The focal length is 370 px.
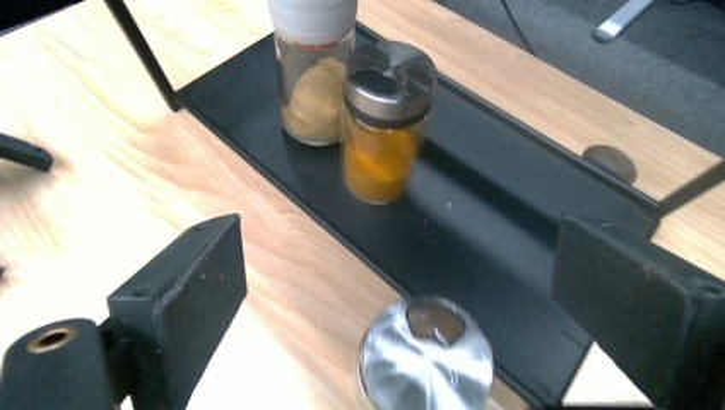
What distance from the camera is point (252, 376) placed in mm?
248

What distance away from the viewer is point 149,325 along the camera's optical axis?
0.060m

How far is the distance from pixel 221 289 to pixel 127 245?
256 mm

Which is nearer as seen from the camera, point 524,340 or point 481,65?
point 524,340

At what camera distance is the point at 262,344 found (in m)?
0.258

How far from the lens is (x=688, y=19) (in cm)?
200.3

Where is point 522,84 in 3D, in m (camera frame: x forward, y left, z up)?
(0.397, -0.172, 0.129)

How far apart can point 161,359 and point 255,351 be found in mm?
212

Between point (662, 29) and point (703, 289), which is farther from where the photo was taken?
point (662, 29)

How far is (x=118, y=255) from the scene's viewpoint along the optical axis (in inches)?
11.15

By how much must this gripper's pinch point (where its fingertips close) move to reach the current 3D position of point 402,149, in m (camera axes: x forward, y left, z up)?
(0.146, -0.020, 0.045)

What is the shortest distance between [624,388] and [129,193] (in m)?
0.403

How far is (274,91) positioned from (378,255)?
0.199m

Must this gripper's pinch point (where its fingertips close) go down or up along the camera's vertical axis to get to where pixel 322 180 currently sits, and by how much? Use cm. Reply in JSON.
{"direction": "up", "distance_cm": 2.8}

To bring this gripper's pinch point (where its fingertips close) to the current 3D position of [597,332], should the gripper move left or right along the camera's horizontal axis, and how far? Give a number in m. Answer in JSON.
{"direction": "right", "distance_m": 0.044}

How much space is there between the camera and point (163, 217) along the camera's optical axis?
11.84 inches

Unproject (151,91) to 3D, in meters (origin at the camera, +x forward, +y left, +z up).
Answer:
(0.366, 0.208, 0.112)

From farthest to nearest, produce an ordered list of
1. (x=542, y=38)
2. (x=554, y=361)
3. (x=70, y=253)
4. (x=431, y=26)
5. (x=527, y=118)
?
1. (x=542, y=38)
2. (x=431, y=26)
3. (x=527, y=118)
4. (x=70, y=253)
5. (x=554, y=361)

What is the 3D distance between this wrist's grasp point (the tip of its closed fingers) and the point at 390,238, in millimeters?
185

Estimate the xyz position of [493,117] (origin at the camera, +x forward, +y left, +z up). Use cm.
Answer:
(36.4, -12.9, 8.6)

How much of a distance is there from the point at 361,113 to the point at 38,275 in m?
0.265

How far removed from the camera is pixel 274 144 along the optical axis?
0.336 meters

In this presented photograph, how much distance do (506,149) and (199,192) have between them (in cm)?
27.7

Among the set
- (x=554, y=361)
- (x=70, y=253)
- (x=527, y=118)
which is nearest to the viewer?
(x=554, y=361)

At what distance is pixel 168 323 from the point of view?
2.43 inches

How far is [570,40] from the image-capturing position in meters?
1.873

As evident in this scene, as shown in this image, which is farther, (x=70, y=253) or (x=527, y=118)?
(x=527, y=118)
